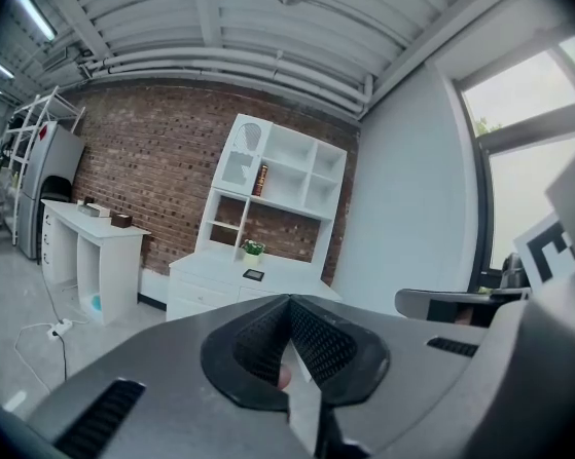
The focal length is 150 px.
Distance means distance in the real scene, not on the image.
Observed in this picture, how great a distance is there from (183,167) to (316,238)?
1.47 meters

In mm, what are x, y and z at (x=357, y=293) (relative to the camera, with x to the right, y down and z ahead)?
(593, 547, 1215)

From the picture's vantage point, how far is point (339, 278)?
58.20 inches

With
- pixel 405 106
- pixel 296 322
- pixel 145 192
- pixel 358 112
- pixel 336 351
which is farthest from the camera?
pixel 358 112

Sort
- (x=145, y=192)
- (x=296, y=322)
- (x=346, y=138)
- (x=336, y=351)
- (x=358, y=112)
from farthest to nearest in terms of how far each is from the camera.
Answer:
(x=346, y=138) → (x=358, y=112) → (x=145, y=192) → (x=296, y=322) → (x=336, y=351)

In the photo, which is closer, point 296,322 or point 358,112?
point 296,322

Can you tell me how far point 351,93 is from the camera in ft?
3.66

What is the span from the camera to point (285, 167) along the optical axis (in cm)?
119.8

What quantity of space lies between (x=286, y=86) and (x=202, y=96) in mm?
935

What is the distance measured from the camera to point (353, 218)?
1503 millimetres

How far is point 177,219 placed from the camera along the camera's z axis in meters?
1.26

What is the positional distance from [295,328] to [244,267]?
39.54 inches

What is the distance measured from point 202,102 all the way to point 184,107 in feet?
0.66

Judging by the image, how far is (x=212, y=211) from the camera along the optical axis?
113.1 centimetres

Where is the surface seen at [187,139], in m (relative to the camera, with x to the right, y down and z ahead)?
(-0.994, -0.893, 1.241)

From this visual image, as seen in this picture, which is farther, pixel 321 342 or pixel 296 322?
pixel 296 322

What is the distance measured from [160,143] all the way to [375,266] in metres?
2.30

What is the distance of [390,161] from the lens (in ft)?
3.73

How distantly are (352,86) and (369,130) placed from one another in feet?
1.90

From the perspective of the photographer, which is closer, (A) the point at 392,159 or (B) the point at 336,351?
(B) the point at 336,351

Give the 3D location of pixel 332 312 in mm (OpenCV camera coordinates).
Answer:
(25, 47, 80)

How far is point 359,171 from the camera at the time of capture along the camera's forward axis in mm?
1536

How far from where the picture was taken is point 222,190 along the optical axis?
3.437 feet
